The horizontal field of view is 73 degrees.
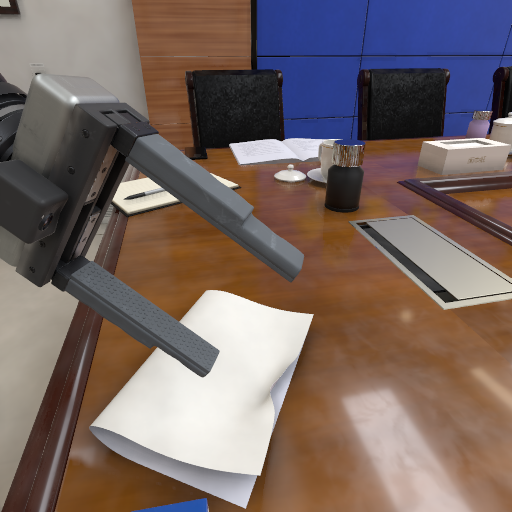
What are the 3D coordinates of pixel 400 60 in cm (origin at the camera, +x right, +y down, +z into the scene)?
(110.7, -149.7, 266.3)

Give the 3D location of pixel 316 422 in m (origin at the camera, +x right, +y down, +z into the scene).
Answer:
(0.055, 0.151, 0.316)

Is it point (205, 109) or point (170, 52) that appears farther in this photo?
point (170, 52)

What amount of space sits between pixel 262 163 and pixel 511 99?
2.032 metres

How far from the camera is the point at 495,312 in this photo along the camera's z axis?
45.1 cm

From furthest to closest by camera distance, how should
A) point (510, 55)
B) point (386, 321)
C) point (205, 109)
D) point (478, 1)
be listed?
point (510, 55)
point (478, 1)
point (205, 109)
point (386, 321)

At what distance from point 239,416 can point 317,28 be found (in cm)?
278.0

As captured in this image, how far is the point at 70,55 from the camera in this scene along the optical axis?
92.01 inches

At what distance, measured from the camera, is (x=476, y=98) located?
2.947 meters

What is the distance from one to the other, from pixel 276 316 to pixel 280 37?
8.387ft

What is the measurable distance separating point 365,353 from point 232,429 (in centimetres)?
17.2

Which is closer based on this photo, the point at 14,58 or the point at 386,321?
the point at 386,321

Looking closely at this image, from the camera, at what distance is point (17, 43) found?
2.248 meters

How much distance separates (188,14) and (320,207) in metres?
2.149

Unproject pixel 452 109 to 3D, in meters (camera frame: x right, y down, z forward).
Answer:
(1.667, -1.243, 2.949)

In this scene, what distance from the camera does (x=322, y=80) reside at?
261.4cm

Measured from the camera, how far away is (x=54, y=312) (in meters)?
1.679

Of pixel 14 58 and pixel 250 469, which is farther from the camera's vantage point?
pixel 14 58

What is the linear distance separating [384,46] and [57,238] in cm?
303.3

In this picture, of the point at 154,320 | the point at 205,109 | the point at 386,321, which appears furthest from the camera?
the point at 205,109

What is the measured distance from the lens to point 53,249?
0.222 meters

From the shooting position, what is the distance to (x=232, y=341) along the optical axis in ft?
1.269

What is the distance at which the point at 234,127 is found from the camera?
1.784 m
